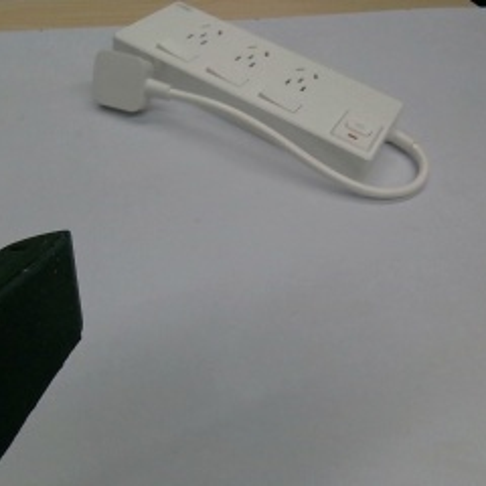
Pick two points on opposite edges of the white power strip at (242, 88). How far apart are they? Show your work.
Real size ≈ 24.3 cm
Edges: (113, 43), (418, 149)
Size in pixels = √((418 − 113)² + (149 − 43)²) = 323 px
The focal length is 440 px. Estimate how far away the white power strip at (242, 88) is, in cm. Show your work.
Depth = focal length × real size ÷ size in pixels = 440 × 24.3 ÷ 323 = 33.1 cm
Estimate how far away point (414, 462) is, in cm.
19.7
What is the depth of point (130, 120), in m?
0.307
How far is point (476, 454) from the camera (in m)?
0.205
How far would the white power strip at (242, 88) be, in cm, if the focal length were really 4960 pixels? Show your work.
Depth = focal length × real size ÷ size in pixels = 4960 × 24.3 ÷ 323 = 373.2 cm
